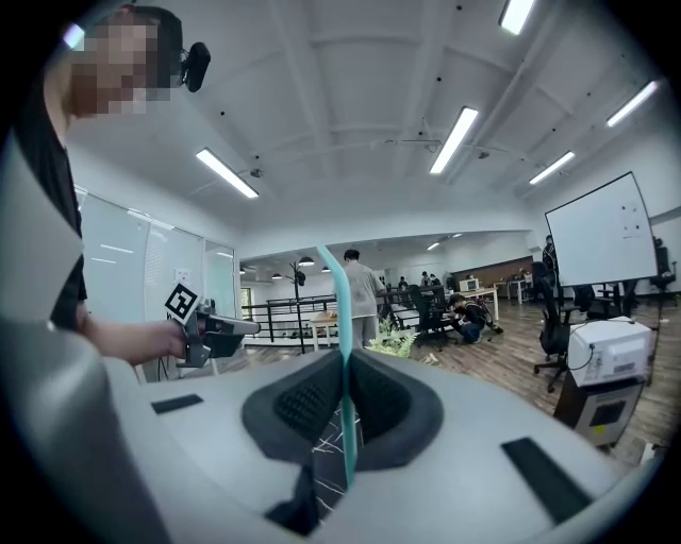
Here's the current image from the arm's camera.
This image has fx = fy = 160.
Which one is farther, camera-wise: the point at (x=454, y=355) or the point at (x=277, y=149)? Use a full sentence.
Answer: In terms of distance to the camera, between the point at (x=454, y=355) and the point at (x=277, y=149) the larger belongs to the point at (x=277, y=149).
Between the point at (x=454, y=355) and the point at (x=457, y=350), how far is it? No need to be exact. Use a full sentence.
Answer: distance from the point at (x=457, y=350) to the point at (x=454, y=355) is roughly 0.2 m
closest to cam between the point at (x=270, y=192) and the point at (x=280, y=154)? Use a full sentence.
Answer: Looking at the point at (x=270, y=192) and the point at (x=280, y=154), what sits nearer the lens is the point at (x=280, y=154).
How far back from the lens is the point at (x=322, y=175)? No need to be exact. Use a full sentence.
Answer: From the lens, the point at (x=322, y=175) is about 3.4 m away.
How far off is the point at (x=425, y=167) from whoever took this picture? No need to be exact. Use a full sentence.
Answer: Looking through the camera, the point at (x=425, y=167) is about 3.0 m away.
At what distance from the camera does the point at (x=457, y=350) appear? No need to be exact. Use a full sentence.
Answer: The point at (x=457, y=350) sits 2.1 m from the camera.
